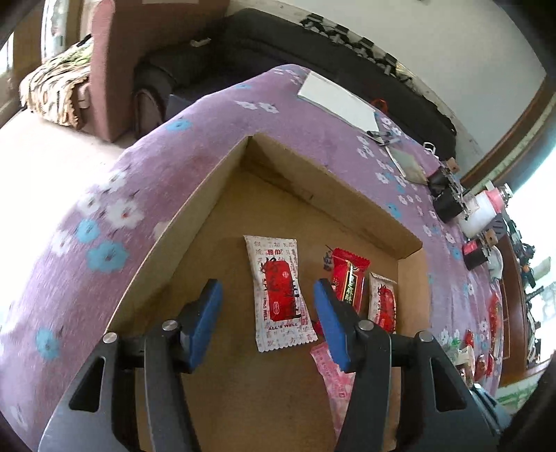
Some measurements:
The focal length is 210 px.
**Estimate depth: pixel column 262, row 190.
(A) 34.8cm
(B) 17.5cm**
(B) 17.5cm

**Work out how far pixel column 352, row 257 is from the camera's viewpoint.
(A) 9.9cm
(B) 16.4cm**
(B) 16.4cm

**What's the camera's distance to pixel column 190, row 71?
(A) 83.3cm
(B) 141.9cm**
(A) 83.3cm

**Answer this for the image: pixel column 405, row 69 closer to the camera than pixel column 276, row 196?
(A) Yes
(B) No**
(B) No

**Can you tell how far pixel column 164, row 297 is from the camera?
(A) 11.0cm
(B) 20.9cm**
(A) 11.0cm

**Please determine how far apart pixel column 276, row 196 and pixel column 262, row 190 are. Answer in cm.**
1.3cm

